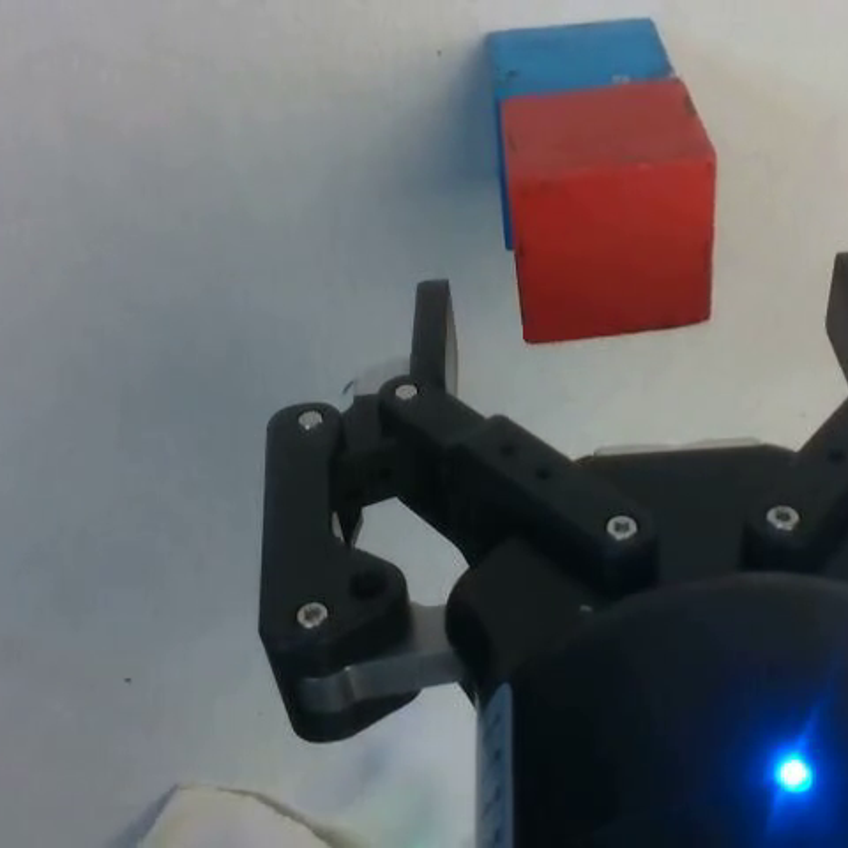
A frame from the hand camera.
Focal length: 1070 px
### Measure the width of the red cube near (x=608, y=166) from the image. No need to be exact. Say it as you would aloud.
five centimetres

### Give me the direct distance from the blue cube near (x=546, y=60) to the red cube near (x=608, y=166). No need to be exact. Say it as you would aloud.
eight centimetres

